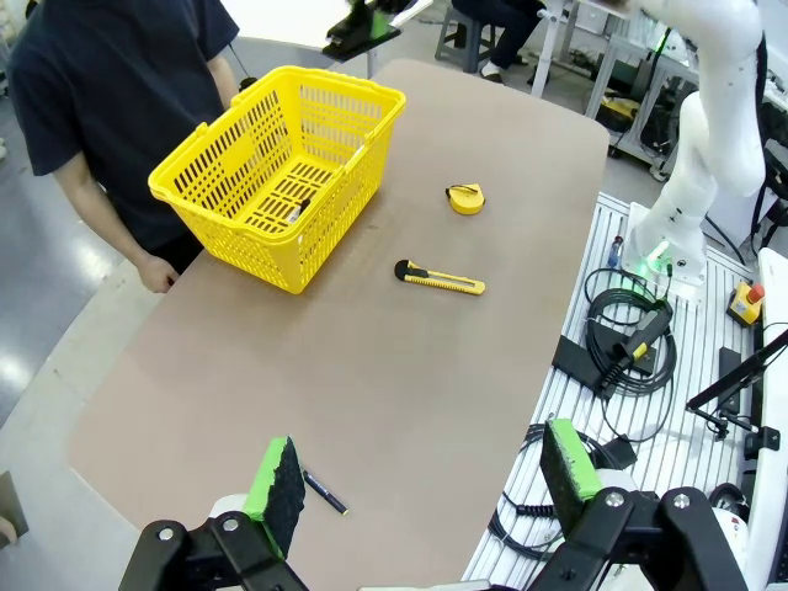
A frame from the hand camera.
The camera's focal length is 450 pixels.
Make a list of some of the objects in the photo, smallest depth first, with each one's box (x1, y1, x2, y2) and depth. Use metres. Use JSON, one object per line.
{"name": "yellow utility knife", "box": [395, 260, 486, 296], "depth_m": 0.699}
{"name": "yellow tape measure", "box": [446, 183, 485, 215], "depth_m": 0.771}
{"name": "yellow plastic basket", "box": [149, 66, 405, 293], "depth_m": 0.788}
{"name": "gray stool", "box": [435, 6, 495, 73], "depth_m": 2.526}

